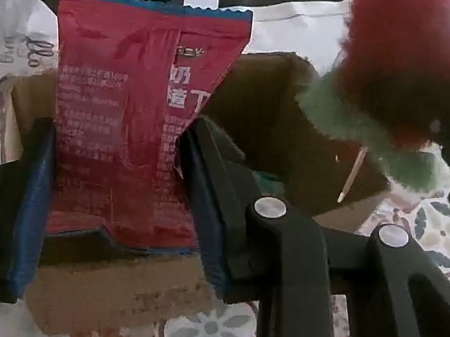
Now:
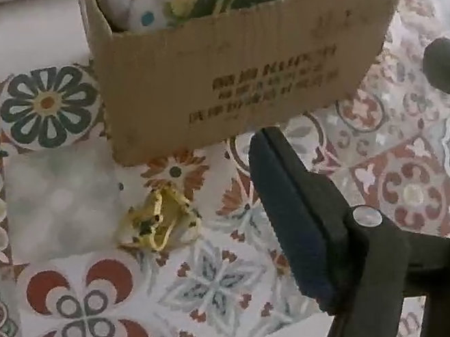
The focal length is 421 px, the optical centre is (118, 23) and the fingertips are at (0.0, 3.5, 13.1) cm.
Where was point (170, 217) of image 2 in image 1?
out of view
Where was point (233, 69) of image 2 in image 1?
[158, 288]
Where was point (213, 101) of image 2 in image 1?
[136, 306]
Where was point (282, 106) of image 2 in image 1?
[216, 303]
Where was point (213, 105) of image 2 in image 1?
[137, 308]
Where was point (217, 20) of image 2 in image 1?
[136, 264]
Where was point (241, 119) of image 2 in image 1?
[170, 312]
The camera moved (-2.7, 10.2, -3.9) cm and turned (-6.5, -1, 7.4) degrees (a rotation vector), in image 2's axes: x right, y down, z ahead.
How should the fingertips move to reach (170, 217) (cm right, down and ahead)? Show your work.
In image 1: out of view, so can't triangulate
Depth ≈ 27.6 cm
Right of the camera ≈ 3.7 cm
Down from the camera ≈ 13.9 cm
Offset = (right, down, depth) - fingertips = (3.7, 13.9, 27.6) - (0.0, 3.5, 13.1) = (3.7, 10.4, 14.5) cm
If I closed now, would that point be between the fingertips? no
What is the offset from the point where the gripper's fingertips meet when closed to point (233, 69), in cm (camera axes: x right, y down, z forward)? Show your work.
In image 1: (158, 288)
Lens distortion: too large to triangulate
Depth ≈ 26.9 cm
Right of the camera ≈ 7.5 cm
Down from the camera ≈ 3.0 cm
Offset = (right, down, depth) - fingertips = (7.5, 3.0, 26.9) - (0.0, 3.5, 13.1) = (7.5, -0.5, 13.8) cm
If I closed now, would that point be between the fingertips? no
